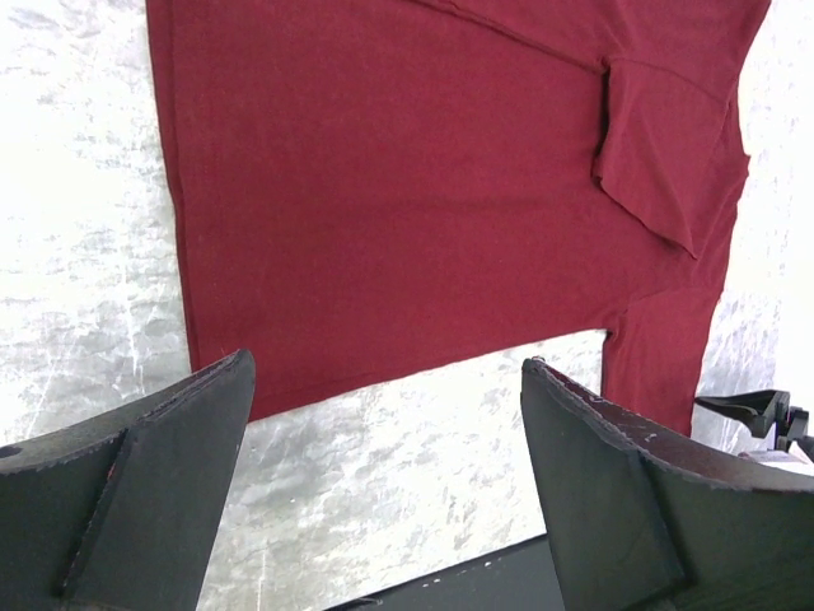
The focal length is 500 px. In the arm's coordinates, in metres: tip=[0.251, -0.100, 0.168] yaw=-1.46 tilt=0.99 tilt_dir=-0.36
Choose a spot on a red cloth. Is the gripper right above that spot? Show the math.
Red cloth: pixel (416, 185)
Going straight down, the gripper lands at: (236, 327)
Offset right in the image ~ 0.118 m
Offset up in the image ~ 0.093 m
Image right, in the arm's axes = (cos(yaw), sin(yaw)) = (cos(-1.46), sin(-1.46)) = (0.111, -0.994)
Image up, in the arm's axes = (-sin(yaw), cos(yaw)) = (0.994, 0.111)
Move = offset right * image right + offset up * image up = 0.118 * (0.111, -0.994) + 0.093 * (0.994, 0.111) = (0.106, -0.107) m
New position = tip + move = (0.251, -0.100) + (0.106, -0.107) = (0.357, -0.207) m
Length of the move = sqrt(0.106**2 + (-0.107)**2) = 0.151 m
Lined up (within 0.02 m)? 0.151 >= 0.02, so no
